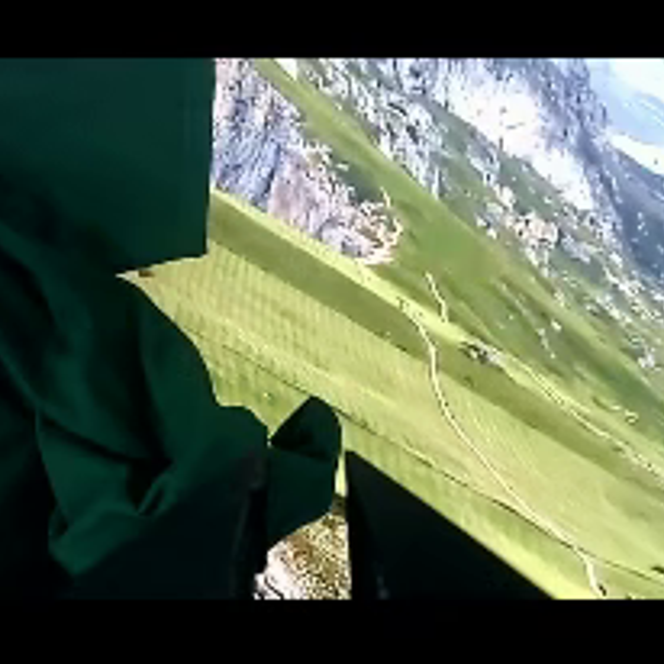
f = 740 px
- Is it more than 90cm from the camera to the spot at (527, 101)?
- no
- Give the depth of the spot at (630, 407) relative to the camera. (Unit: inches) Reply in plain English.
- From where the picture was taken, the spot at (630, 407) is about 18.8in away.
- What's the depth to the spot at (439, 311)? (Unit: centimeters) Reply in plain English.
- The camera sees the spot at (439, 311) at a depth of 49.3cm.
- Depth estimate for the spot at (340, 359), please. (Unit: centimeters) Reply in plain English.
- Seen from the camera, the spot at (340, 359) lies at a depth of 49.7cm.
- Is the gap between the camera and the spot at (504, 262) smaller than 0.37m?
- no
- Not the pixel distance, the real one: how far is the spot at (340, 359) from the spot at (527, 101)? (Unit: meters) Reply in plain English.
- The estimated distance from the spot at (527, 101) to the spot at (340, 359) is 0.205m.
